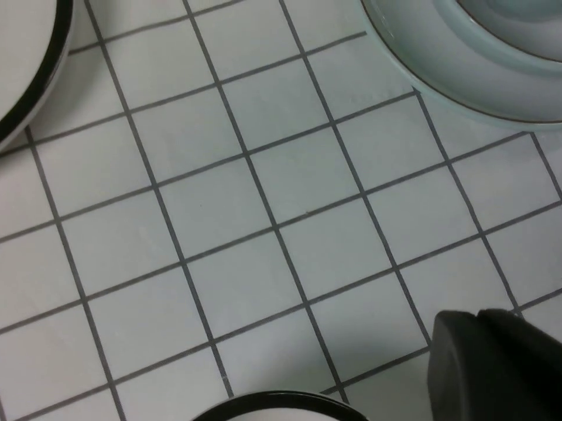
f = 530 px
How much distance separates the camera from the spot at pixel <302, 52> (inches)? Its depth is about 11.0 in.
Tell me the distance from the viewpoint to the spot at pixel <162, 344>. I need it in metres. Somewhere near 0.241 m.
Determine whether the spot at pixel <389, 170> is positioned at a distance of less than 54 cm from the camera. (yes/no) yes
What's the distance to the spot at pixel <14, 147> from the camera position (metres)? Looks like 0.252 m.
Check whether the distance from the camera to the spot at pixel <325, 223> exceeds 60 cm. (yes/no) no
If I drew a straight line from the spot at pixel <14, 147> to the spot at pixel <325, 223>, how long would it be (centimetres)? It comes to 15.4 cm.
